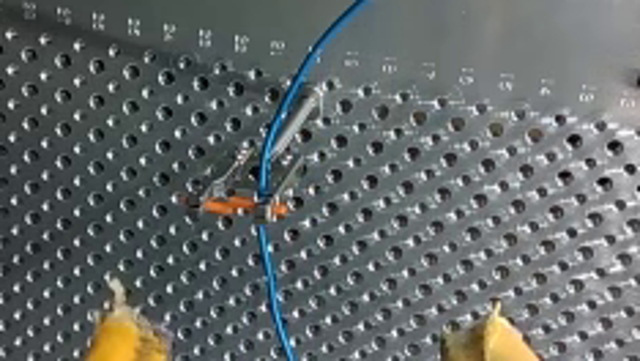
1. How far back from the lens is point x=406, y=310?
0.479 m
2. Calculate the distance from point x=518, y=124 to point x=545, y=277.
0.090 m
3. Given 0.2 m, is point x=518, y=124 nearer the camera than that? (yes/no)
no
